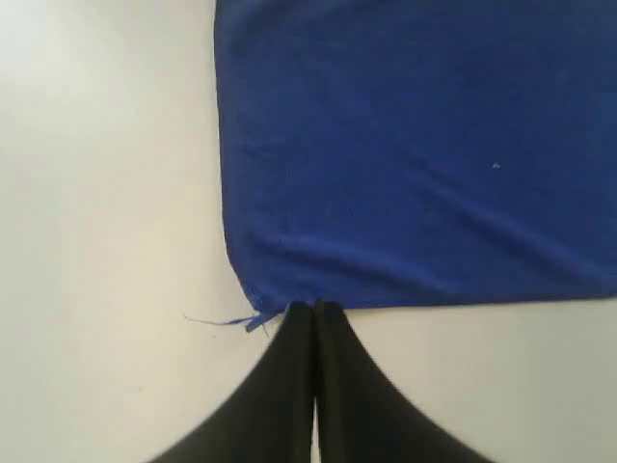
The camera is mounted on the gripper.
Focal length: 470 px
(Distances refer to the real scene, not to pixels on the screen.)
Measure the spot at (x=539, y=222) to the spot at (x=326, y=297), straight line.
16.4 cm.
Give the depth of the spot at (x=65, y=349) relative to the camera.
32.0 cm.
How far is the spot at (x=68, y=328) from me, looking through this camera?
32.4 cm.
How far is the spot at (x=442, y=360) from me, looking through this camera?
32.2 cm.
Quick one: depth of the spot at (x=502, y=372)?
32.1 cm.
